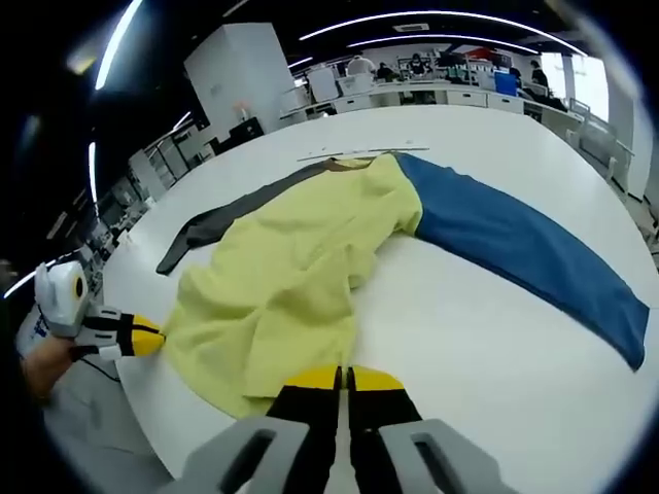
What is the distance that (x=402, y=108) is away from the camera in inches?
26.66

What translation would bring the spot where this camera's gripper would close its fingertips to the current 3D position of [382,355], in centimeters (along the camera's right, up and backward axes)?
(1.7, -0.4, -0.6)

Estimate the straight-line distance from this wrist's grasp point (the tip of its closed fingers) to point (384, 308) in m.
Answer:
0.04

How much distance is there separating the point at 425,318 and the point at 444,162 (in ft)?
0.88

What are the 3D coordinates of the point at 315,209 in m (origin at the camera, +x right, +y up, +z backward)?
(-0.031, 0.071, -0.267)

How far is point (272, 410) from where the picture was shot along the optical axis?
0.218 ft

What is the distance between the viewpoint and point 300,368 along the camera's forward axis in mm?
126

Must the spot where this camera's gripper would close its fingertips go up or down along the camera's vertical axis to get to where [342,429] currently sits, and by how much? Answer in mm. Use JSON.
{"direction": "down", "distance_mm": 43}

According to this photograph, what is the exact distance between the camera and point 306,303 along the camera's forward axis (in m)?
0.15

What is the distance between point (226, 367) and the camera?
0.480 feet

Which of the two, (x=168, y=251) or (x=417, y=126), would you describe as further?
(x=417, y=126)

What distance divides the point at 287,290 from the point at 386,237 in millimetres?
97

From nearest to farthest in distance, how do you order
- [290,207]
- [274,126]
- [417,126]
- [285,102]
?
[290,207]
[417,126]
[285,102]
[274,126]

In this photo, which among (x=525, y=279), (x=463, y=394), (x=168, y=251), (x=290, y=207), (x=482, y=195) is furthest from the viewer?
(x=168, y=251)

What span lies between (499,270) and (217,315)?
262 millimetres

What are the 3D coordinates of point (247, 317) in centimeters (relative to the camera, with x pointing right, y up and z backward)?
(-8.1, -4.5, -17.4)

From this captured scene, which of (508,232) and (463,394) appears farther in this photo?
(508,232)

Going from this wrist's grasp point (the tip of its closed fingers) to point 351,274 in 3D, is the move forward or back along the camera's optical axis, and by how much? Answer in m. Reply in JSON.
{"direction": "forward", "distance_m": 0.042}

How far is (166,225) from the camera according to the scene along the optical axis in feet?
1.70

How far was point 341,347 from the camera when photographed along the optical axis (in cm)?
13.2

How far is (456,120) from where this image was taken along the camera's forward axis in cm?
44.9

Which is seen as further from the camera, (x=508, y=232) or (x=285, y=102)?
(x=285, y=102)

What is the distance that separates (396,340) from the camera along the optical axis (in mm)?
138

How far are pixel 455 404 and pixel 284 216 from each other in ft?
0.88

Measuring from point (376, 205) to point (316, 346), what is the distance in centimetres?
13.8

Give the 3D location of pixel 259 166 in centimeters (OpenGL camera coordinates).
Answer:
(-22.7, 28.0, -53.7)

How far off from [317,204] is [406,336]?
7.95 inches
